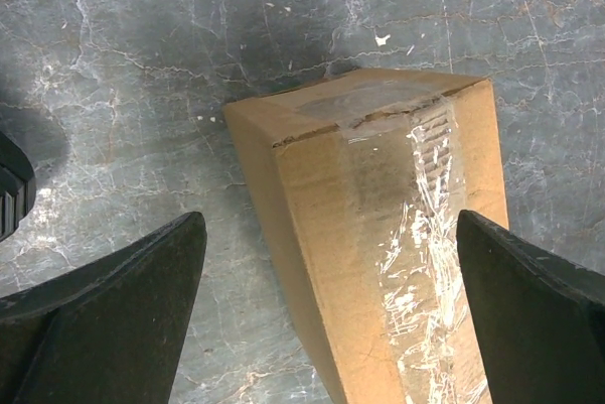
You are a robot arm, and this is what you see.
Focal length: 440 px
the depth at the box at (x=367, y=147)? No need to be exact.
Roughly 15 centimetres from the viewpoint.
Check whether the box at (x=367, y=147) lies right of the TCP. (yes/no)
yes
